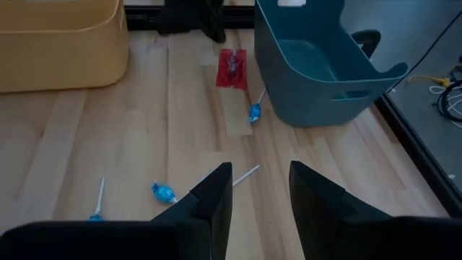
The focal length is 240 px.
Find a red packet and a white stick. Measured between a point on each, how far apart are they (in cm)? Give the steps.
Red packet: at (232, 75), depth ≈ 46.0 cm
White stick: at (250, 172), depth ≈ 34.2 cm
Gap in the image plane ≈ 17.1 cm
Depth gap = 46.0 - 34.2 = 11.8 cm
Total distance = √(gap in the image plane² + depth gap²) = √(17.1² + 11.8²) = 20.8 cm
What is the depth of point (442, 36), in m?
2.322
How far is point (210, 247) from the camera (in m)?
0.062
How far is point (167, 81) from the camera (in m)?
0.437
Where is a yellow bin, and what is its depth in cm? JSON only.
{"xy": [65, 37], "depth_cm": 31.3}
